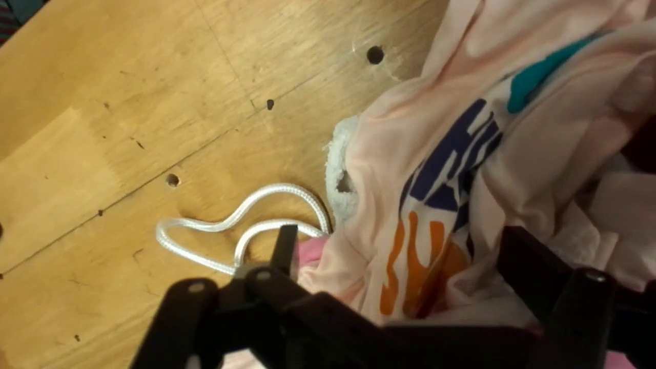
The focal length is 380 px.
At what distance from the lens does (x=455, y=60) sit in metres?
0.187

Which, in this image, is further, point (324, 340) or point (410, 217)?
point (410, 217)

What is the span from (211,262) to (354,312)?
0.193m

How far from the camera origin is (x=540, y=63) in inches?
6.80

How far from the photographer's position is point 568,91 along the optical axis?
6.27 inches

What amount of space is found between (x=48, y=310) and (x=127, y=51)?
0.739 feet

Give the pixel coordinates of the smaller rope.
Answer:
[287, 190]

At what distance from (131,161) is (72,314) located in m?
0.145

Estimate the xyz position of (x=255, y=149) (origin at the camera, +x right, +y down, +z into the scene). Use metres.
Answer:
(-0.048, -0.024, 0.242)

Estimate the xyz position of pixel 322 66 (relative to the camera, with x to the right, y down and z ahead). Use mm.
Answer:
(-5, -71, 222)

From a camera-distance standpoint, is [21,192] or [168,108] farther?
[21,192]

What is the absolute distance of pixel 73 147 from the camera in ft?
0.911

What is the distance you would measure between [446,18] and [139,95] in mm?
202

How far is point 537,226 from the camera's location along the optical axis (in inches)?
6.60

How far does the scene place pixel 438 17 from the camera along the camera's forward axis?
20.2 centimetres

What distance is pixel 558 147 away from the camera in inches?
6.40

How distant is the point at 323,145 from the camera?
0.754ft

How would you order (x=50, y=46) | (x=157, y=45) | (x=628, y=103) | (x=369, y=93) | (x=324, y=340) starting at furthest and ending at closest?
(x=50, y=46) → (x=157, y=45) → (x=369, y=93) → (x=628, y=103) → (x=324, y=340)
